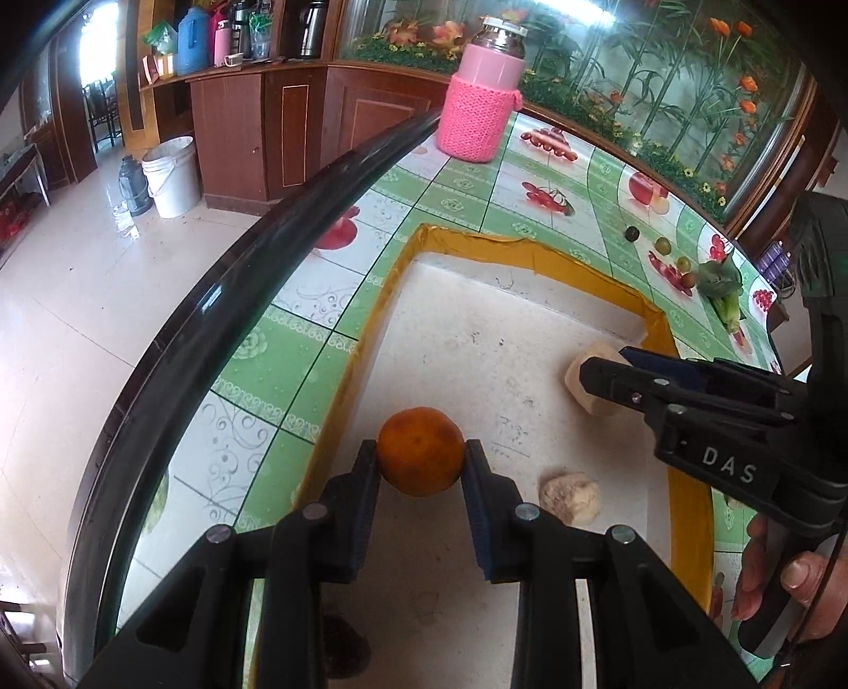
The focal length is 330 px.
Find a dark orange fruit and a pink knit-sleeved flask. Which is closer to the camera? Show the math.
Dark orange fruit: pixel (419, 443), depth ≈ 10.3 cm
Pink knit-sleeved flask: pixel (481, 99), depth ≈ 25.2 cm
Compare the depths: 10.3 < 25.2
Closer to the camera: dark orange fruit
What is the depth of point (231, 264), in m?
0.176
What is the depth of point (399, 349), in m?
0.171
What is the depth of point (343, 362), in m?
0.162
